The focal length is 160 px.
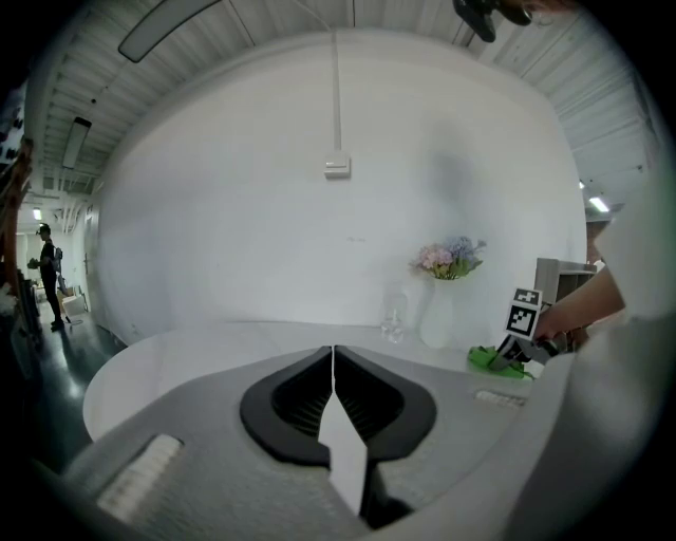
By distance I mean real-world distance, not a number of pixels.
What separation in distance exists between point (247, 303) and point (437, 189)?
0.863 metres

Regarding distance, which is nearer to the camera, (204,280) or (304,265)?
(304,265)

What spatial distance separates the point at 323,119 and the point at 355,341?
2.712 feet

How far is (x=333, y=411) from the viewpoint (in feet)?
0.754

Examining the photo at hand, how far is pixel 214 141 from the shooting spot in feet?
1.811

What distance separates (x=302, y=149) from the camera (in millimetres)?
524

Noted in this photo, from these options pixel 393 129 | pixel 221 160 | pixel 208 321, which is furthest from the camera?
pixel 208 321

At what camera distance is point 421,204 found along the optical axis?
50.4 cm

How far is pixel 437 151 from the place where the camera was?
0.471m

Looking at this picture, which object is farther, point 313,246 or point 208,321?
point 208,321

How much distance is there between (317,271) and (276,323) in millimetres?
257

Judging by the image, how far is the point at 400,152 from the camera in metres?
0.489

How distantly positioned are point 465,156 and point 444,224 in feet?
1.061

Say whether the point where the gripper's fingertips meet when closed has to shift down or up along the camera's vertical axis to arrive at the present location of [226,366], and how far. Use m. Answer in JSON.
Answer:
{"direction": "down", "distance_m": 0.190}

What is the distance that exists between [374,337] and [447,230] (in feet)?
1.496

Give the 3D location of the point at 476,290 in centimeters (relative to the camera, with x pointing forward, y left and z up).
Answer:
(47.7, -52.8, -8.0)

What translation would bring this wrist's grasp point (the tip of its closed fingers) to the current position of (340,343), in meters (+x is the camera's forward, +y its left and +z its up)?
(0.340, -0.010, -0.172)

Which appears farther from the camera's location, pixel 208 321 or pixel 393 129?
pixel 208 321

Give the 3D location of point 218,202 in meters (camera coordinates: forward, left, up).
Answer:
(0.580, 0.509, 0.290)

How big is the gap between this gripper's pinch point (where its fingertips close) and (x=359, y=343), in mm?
387

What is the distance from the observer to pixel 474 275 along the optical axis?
47.2cm

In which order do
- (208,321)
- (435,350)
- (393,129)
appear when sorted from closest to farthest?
1. (435,350)
2. (393,129)
3. (208,321)

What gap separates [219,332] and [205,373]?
0.215m

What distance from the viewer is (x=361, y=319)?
566mm

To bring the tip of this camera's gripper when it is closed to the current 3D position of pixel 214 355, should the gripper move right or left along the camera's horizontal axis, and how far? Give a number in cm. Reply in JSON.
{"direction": "left", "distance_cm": 33.6}

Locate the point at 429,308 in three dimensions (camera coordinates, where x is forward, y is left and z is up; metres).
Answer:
(0.431, -0.283, -0.118)

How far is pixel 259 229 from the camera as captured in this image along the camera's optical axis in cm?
57.2
